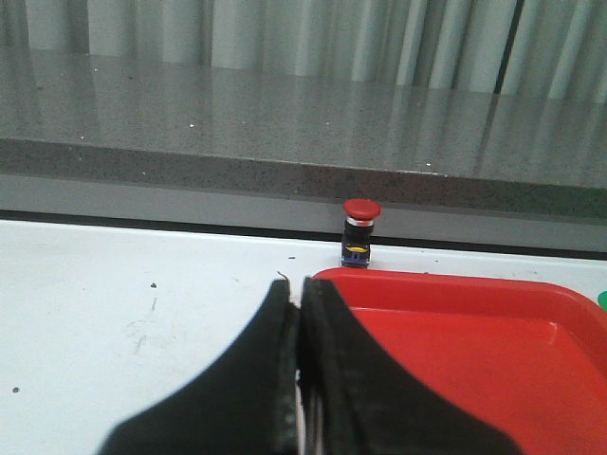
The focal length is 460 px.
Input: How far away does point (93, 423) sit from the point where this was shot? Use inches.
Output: It's about 11.7 inches away.
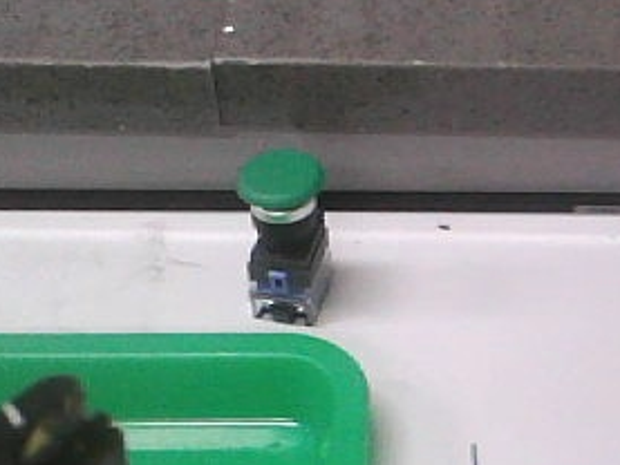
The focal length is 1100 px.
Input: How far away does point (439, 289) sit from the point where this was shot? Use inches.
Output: It's about 20.9 inches away.
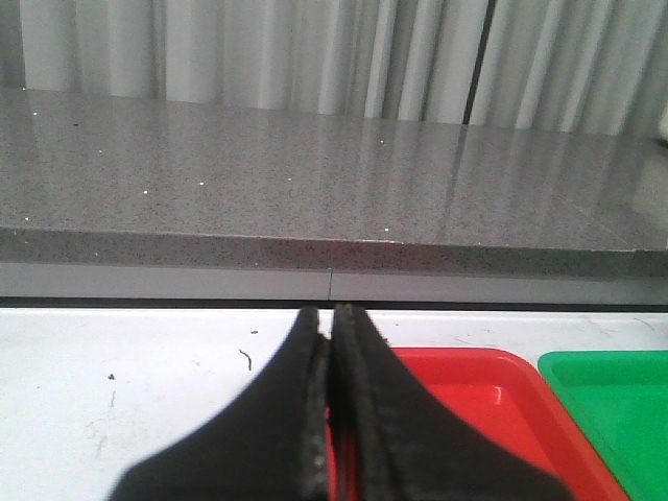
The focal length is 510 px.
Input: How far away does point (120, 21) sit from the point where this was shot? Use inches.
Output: It's about 41.4 inches away.
